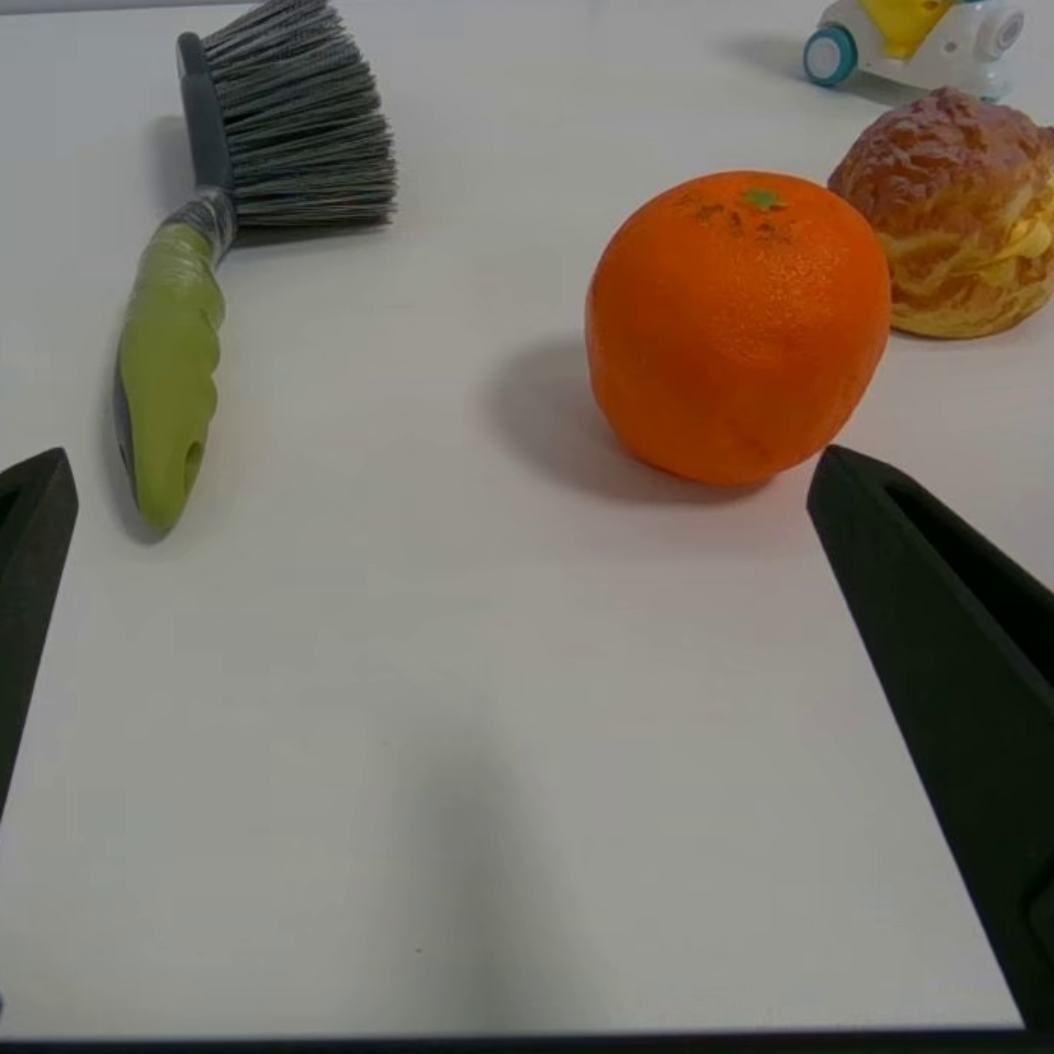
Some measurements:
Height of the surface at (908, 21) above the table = 3.7 centimeters
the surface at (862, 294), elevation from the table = 6.1 centimeters
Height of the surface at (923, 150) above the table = 5.3 centimeters
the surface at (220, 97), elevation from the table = 4.2 centimeters
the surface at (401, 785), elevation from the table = 0.0 centimeters
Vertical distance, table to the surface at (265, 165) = 2.8 centimeters
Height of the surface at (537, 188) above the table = 0.0 centimeters
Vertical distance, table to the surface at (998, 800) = 10.2 centimeters
